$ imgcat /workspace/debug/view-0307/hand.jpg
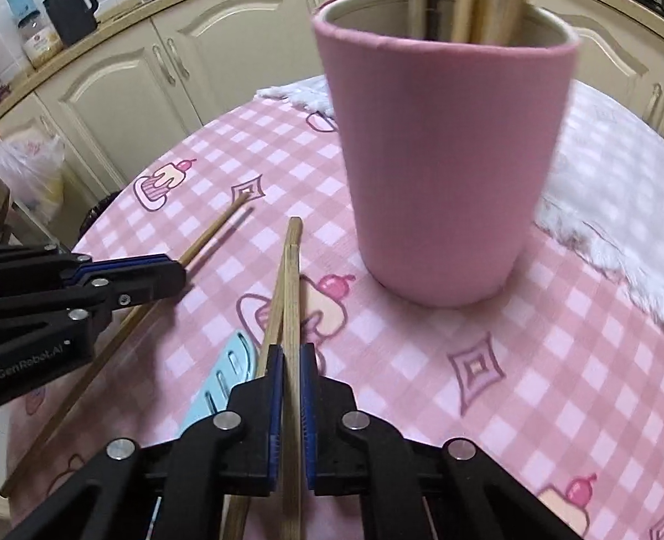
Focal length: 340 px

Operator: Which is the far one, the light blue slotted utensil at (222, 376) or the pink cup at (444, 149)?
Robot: the light blue slotted utensil
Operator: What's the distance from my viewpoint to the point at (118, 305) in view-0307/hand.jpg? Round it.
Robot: 0.13 m
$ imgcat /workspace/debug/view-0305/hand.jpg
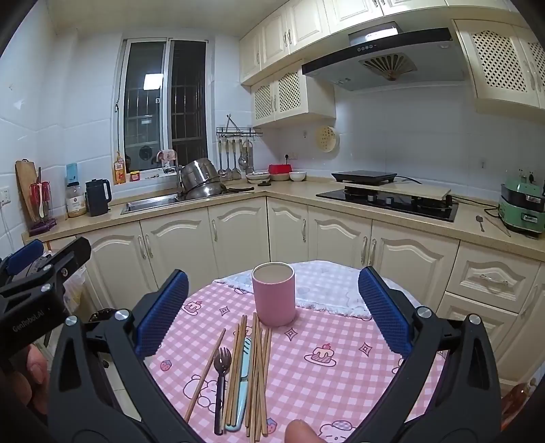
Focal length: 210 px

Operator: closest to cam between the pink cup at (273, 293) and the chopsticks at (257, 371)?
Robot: the chopsticks
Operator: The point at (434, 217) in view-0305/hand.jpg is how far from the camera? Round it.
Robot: 0.68 m
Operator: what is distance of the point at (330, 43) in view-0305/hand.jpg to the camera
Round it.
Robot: 0.98 m
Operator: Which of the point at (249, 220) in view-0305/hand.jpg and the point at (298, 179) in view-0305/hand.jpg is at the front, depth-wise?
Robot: the point at (249, 220) in view-0305/hand.jpg
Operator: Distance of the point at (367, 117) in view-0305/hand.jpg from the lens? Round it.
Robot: 1.29 m
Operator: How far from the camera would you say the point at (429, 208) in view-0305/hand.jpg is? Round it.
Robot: 0.80 m
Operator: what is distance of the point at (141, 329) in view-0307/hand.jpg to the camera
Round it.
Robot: 0.16 m
